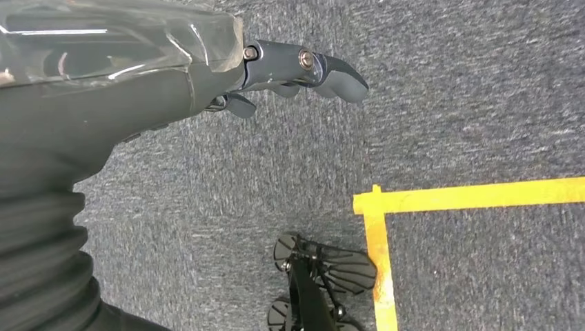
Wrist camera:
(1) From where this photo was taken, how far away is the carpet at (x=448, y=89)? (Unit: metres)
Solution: approx. 0.445 m
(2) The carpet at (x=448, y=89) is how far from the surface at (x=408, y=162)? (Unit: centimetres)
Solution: approx. 12.3 cm
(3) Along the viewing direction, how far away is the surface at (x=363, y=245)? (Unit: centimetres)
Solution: approx. 48.7 cm
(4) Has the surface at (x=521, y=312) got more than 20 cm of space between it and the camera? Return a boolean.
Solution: true
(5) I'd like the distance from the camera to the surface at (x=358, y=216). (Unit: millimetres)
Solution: approx. 491 mm
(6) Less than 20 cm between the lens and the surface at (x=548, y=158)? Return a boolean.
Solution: false
